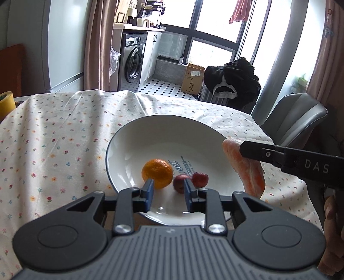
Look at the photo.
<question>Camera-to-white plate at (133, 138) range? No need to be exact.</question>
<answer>approx. 0.24 m</answer>
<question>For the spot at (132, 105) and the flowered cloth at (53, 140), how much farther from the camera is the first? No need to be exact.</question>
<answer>approx. 0.13 m</answer>
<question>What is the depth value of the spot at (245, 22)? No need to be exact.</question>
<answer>approx. 1.77 m</answer>
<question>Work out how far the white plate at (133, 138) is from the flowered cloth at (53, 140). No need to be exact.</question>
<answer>approx. 0.15 m</answer>
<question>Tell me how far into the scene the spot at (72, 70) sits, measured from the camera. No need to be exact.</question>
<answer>approx. 0.80 m</answer>
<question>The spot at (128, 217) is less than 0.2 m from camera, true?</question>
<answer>yes</answer>
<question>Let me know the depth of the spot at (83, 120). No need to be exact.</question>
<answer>approx. 0.29 m</answer>
